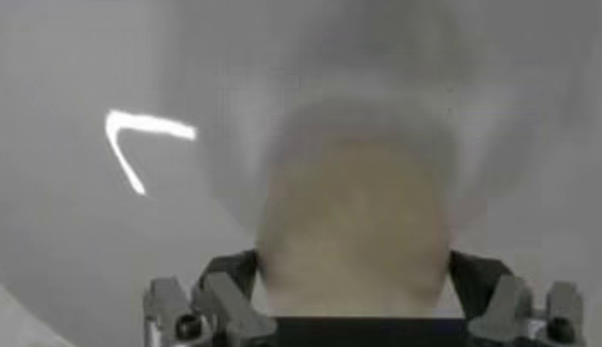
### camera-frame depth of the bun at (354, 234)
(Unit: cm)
23.2 centimeters

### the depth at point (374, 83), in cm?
23.1 centimeters

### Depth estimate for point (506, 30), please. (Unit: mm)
225 millimeters

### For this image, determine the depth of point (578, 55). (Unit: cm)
22.8 centimeters

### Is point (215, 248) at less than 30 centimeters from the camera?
yes

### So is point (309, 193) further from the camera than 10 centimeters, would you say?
yes

